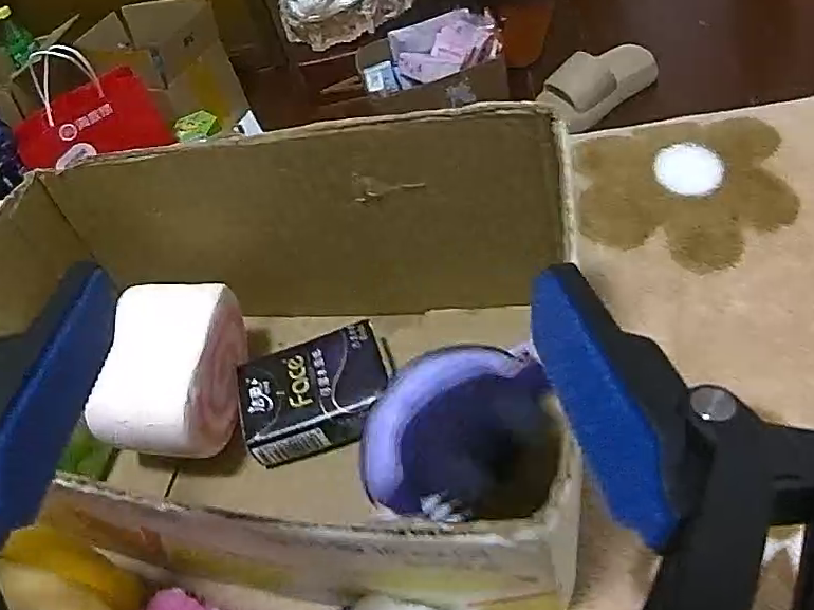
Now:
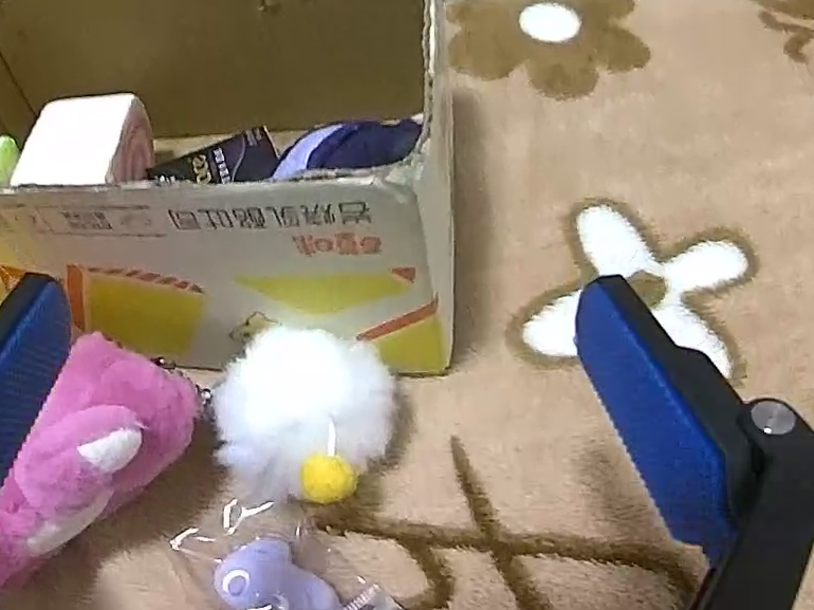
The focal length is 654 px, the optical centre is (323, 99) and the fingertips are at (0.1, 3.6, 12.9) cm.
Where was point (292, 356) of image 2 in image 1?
out of view
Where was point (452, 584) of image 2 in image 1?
out of view
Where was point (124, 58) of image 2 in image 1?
[209, 241]
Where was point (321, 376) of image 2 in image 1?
out of view
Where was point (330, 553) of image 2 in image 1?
out of view
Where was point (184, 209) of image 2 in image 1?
[277, 536]
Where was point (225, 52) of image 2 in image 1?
[324, 240]
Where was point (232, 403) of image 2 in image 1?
out of view
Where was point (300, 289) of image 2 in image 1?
[406, 579]
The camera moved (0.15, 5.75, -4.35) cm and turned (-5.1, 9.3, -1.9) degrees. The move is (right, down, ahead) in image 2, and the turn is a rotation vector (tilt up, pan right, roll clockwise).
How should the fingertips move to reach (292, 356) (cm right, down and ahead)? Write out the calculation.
Same point in image 1: out of view, so can't triangulate
Estimated depth ≈ 19.1 cm
Right of the camera ≈ -1.0 cm
Down from the camera ≈ 7.9 cm
From the fingertips = (right, down, depth) - fingertips = (-1.0, 7.9, 19.1) - (0.1, 3.6, 12.9) = (-1.1, 4.3, 6.2) cm
Between the fingers? no
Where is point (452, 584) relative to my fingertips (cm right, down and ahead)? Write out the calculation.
Same point in image 1: out of view, so can't triangulate
Estimated depth ≈ 16.0 cm
Right of the camera ≈ 4.0 cm
Down from the camera ≈ 15.1 cm
From the fingertips = (right, down, depth) - fingertips = (4.0, 15.1, 16.0) - (0.1, 3.6, 12.9) = (3.9, 11.5, 3.1) cm
Between the fingers? no
